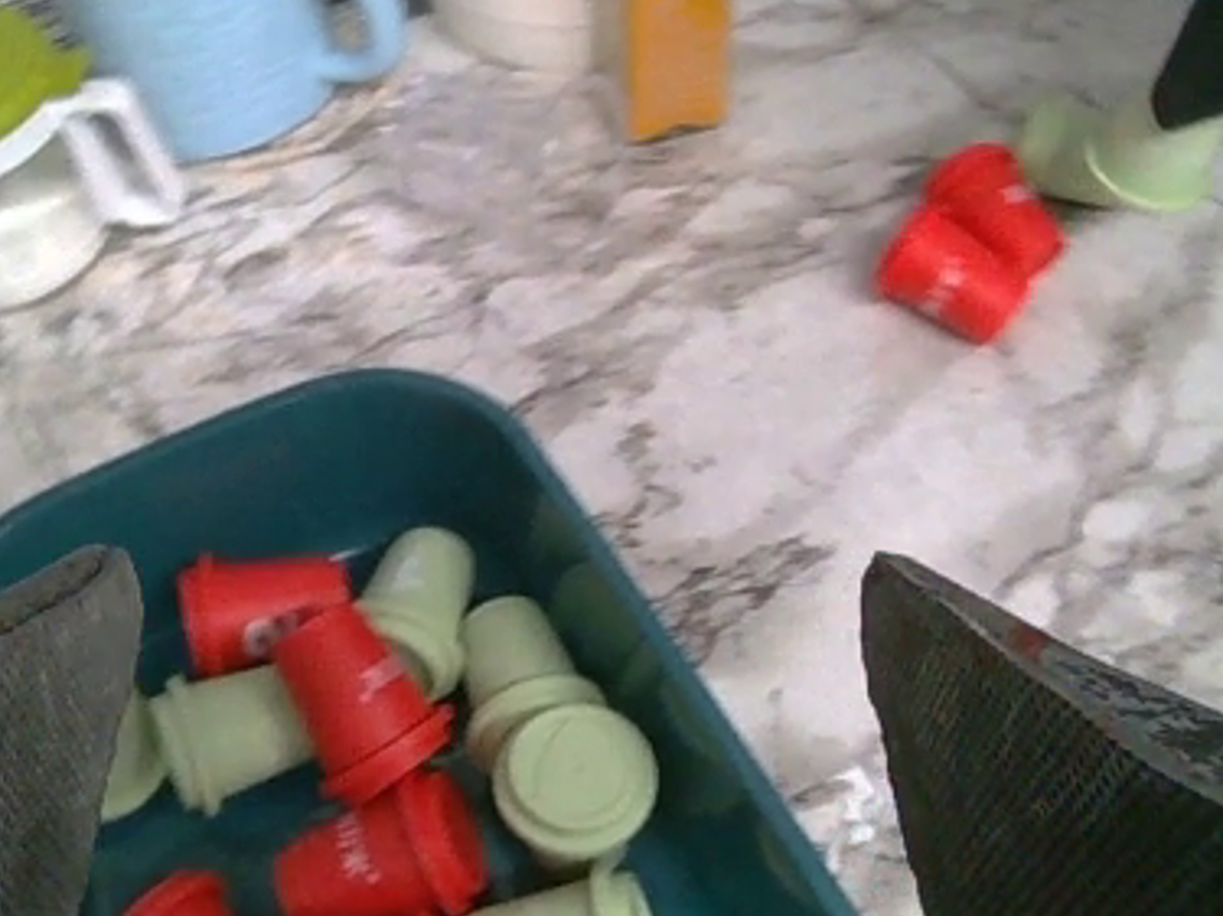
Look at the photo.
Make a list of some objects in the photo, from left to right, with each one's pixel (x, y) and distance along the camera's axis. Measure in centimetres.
1. red cup: [236, 611], 33.9 cm
2. light green cup: [236, 731], 31.6 cm
3. red cup: [366, 715], 30.1 cm
4. light green cup: [419, 594], 33.6 cm
5. light green cup: [575, 783], 28.8 cm
6. red cup: [934, 265], 40.2 cm

